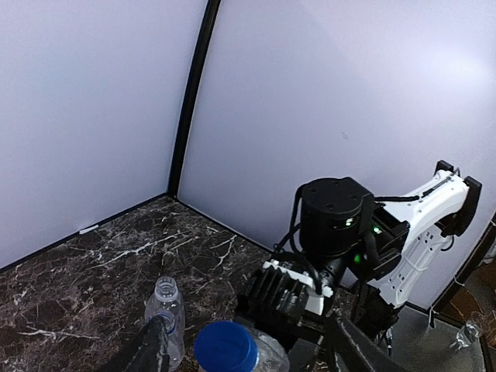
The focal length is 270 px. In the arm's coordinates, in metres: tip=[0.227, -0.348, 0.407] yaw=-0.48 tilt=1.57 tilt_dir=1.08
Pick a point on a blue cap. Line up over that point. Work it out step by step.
Blue cap: pixel (226, 348)
Going straight down, the gripper lands at: (228, 365)
Gap right in the picture: about -0.002 m
Gap up in the picture: about 0.009 m
Picture right, in the arm's axes = (cos(yaw), sin(yaw)) = (cos(-0.48), sin(-0.48)) = (0.887, -0.462)
Picture up, in the arm's axes = (-sin(yaw), cos(yaw)) = (0.462, 0.887)
Move = gap right * picture right + gap up * picture up = -0.002 * (0.887, -0.462) + 0.009 * (0.462, 0.887) = (0.002, 0.009) m
New position = tip + move = (0.227, -0.348) + (0.002, 0.009) = (0.229, -0.339) m
Length of the move = sqrt(0.002^2 + 0.009^2) = 0.009 m
Lined up before moving (within 0.02 m)? 0.009 < 0.02, so yes
